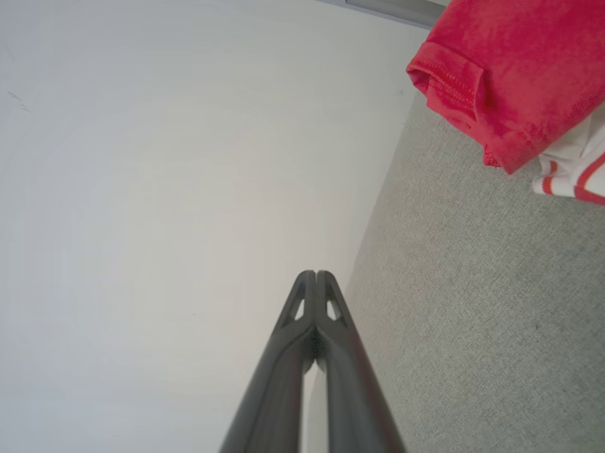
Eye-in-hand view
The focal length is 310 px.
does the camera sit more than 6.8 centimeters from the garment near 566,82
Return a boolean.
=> True
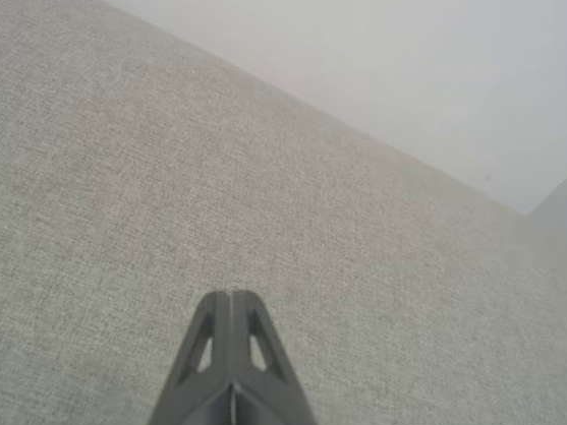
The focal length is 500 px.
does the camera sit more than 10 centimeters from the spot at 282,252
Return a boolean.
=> True
